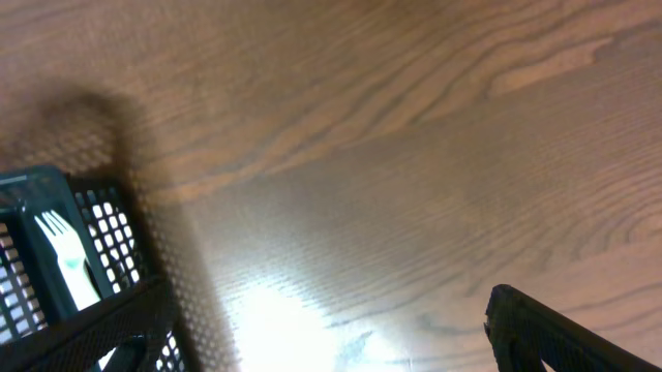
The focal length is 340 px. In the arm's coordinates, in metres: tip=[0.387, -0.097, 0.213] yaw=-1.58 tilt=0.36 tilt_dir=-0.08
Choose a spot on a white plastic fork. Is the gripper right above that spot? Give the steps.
White plastic fork: pixel (60, 234)
Where the gripper would land: (322, 205)
Offset right in the image ≈ -0.236 m
Offset up in the image ≈ -0.025 m
Image right, in the arm's axes = (cos(yaw), sin(yaw)) = (cos(-1.58), sin(-1.58)) = (-0.009, -1.000)
Image up, in the arm's axes = (-sin(yaw), cos(yaw)) = (1.000, -0.009)
Move = offset right * image right + offset up * image up = -0.236 * (-0.009, -1.000) + (-0.025) * (1.000, -0.009) = (-0.023, 0.236) m
New position = tip + move = (0.387, -0.097) + (-0.023, 0.236) = (0.364, 0.139) m
Distance to move = sqrt((-0.023)^2 + 0.236^2) = 0.237 m
Lined up (within 0.02 m)? 0.237 >= 0.02, so no
